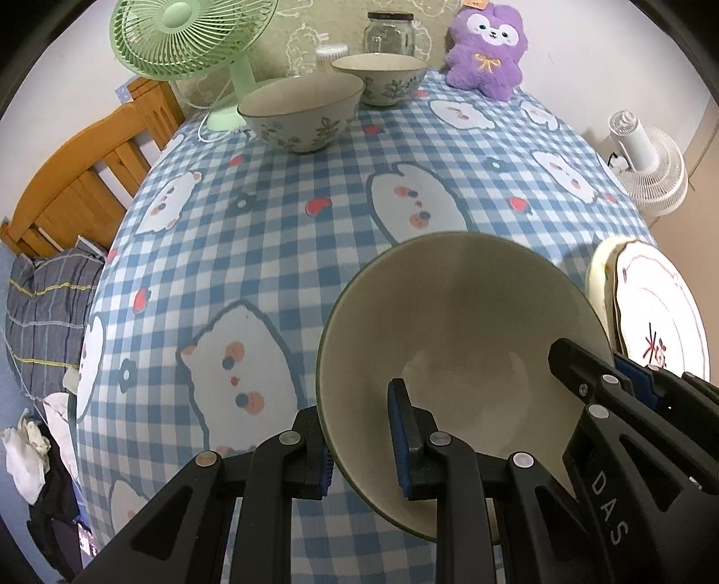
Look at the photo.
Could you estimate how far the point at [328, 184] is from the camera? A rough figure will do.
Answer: It's about 23 cm away.
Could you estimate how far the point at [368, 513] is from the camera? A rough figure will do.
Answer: It's about 13 cm away.
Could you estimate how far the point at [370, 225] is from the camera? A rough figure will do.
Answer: It's about 21 cm away.
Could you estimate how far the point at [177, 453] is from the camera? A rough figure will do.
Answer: It's about 14 cm away.
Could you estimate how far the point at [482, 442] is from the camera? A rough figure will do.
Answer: It's about 12 cm away.
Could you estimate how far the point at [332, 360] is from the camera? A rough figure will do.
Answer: It's about 10 cm away.
